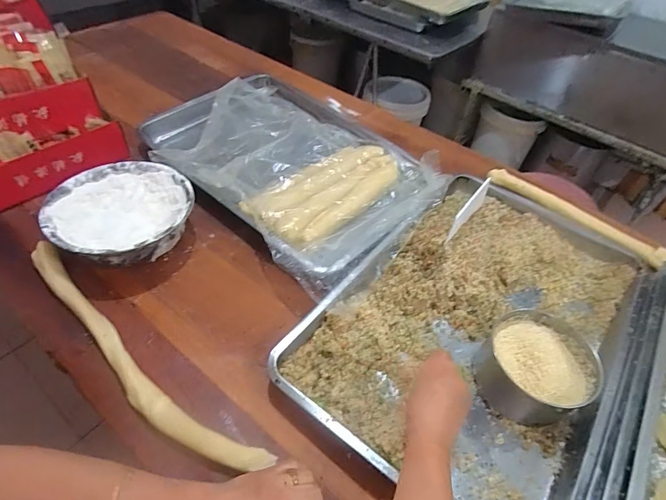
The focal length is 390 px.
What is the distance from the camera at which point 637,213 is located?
1.550m

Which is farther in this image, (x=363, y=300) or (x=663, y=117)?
(x=663, y=117)

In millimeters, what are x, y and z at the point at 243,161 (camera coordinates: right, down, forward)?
(-182, -178, 797)

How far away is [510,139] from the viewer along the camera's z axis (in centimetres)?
183.4

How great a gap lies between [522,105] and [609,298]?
122.5cm

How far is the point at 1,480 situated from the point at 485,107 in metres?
1.921

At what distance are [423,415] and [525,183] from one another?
25.97 inches

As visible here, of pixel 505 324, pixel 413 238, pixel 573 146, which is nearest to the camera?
pixel 505 324

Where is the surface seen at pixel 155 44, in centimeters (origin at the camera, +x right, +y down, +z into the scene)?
(-53.5, -61.8, 120.3)

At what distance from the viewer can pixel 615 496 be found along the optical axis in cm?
39.5

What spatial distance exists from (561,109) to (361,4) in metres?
0.911

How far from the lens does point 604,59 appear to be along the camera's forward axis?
1364mm

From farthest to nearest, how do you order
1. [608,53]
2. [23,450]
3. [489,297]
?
1. [608,53]
2. [489,297]
3. [23,450]

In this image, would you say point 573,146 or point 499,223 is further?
point 573,146

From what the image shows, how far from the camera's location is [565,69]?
4.831 ft

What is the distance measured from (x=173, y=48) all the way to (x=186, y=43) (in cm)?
4.9

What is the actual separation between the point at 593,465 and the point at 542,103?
159.6 centimetres

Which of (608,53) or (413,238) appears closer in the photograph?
(413,238)

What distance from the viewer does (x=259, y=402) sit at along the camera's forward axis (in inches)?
21.34

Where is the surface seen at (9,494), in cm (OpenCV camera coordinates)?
(-27.4, 20.8, 32.4)

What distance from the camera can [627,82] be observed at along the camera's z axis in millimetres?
1359

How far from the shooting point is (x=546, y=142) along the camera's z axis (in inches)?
70.47

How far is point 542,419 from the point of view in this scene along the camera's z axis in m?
0.492
